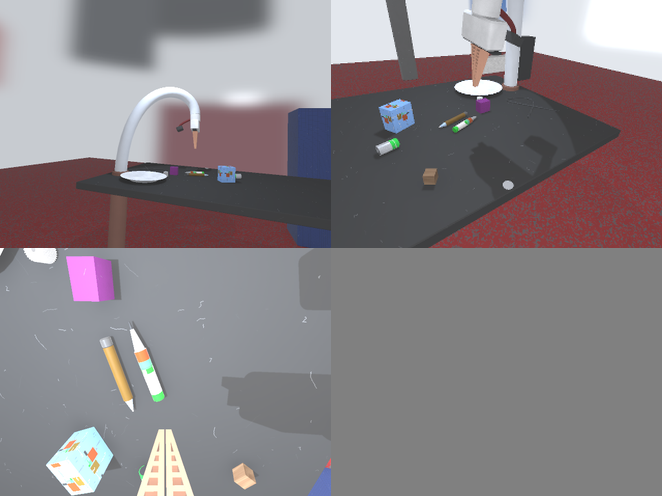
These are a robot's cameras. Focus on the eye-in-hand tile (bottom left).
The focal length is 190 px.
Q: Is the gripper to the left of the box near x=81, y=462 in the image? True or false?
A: False
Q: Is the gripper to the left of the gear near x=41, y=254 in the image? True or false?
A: False
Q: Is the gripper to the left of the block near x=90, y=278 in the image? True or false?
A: False
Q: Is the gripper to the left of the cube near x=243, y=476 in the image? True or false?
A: True
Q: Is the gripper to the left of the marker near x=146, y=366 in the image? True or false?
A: False
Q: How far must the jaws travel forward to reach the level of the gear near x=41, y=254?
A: Roughly 5.7 in
